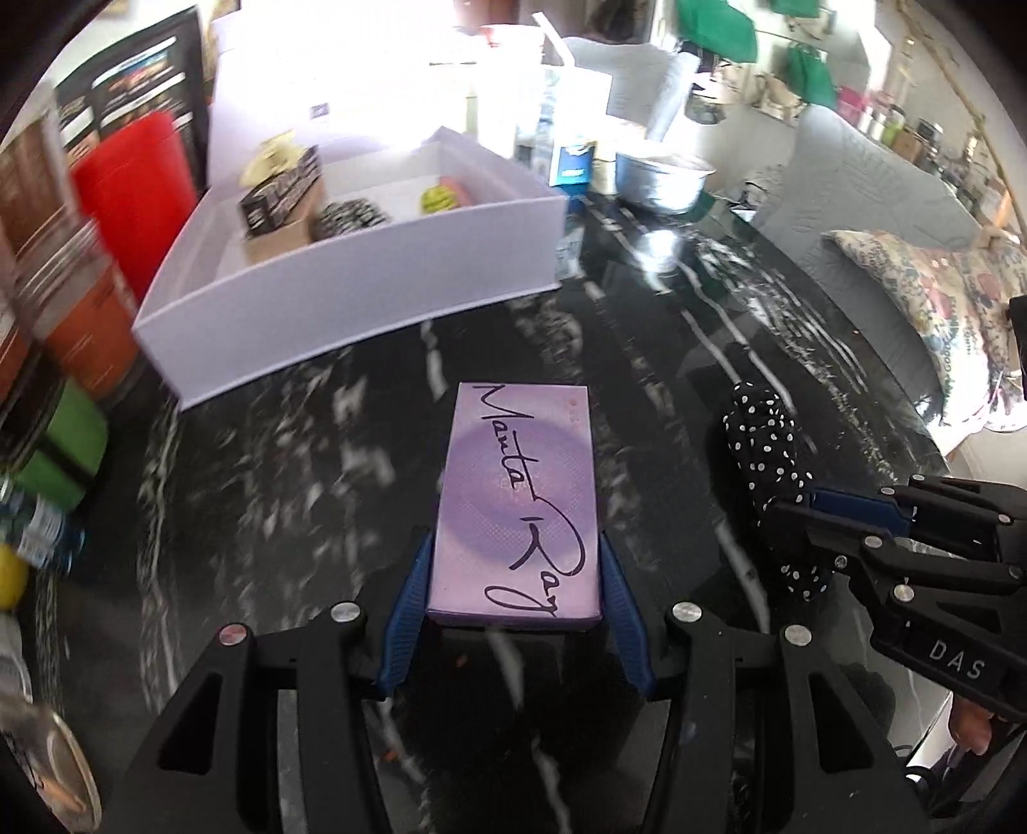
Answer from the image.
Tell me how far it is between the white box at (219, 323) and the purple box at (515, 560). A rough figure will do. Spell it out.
sixteen centimetres
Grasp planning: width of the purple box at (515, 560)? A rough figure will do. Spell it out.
five centimetres
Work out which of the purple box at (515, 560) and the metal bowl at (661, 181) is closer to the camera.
the purple box
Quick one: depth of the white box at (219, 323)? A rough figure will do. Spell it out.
fourteen centimetres
